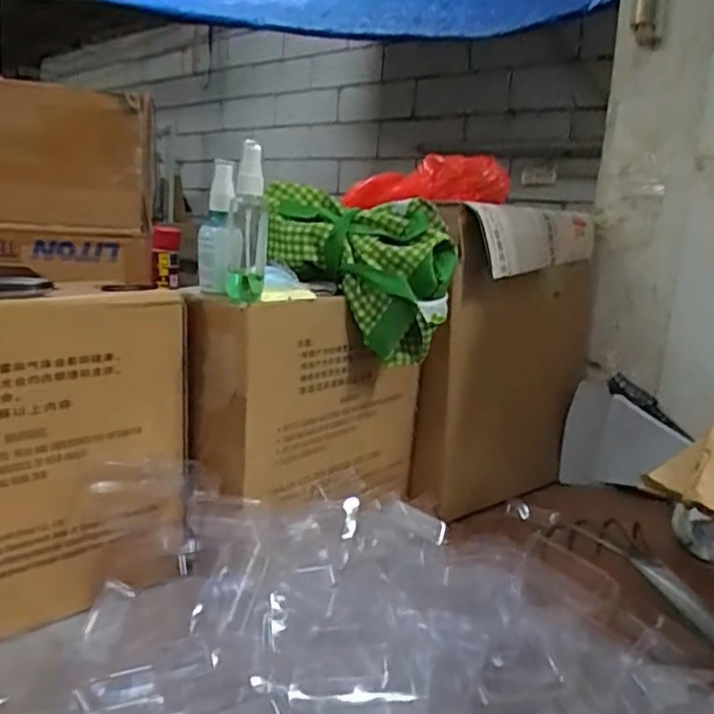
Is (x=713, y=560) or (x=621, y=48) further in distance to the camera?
(x=621, y=48)

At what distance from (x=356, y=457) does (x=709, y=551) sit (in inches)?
17.15

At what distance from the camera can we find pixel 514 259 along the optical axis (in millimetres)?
788

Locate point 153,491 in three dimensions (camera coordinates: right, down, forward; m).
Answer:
(-0.187, 0.123, 0.619)

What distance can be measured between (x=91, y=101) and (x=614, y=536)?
2.444 ft

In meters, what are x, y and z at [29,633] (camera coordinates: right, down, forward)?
(-0.270, 0.227, 0.555)

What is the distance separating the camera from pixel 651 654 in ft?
1.834

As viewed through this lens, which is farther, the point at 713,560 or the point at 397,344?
the point at 713,560

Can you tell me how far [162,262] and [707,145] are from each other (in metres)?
1.215

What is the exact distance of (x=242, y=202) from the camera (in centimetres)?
60.2

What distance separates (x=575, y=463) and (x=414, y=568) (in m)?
0.578

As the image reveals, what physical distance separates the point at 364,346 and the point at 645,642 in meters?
0.369

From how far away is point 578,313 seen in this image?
3.254ft

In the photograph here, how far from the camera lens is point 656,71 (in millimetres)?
937

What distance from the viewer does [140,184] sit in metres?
0.792

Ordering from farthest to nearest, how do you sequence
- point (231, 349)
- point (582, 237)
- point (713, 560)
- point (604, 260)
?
point (604, 260), point (582, 237), point (713, 560), point (231, 349)

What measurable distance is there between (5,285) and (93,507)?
0.200 meters

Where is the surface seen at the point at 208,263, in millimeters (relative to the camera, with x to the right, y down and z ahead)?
(-141, -89, 643)

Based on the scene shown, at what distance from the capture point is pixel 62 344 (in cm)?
53.7

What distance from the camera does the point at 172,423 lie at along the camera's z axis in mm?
628

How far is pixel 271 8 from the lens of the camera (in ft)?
7.971

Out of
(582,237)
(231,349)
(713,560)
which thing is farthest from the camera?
(582,237)

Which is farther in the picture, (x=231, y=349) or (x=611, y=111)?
(x=611, y=111)
